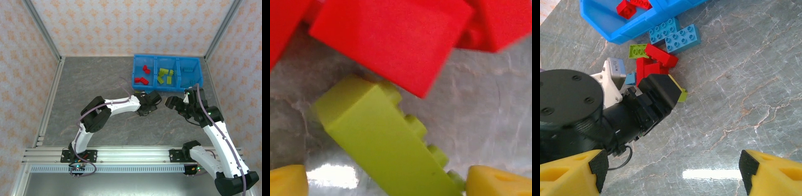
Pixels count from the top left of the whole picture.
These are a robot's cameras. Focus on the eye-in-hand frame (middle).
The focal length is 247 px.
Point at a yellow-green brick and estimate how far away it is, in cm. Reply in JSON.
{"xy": [386, 142], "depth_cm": 7.5}
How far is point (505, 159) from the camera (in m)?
0.135
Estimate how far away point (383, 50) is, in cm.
6.8
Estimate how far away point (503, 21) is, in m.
0.078
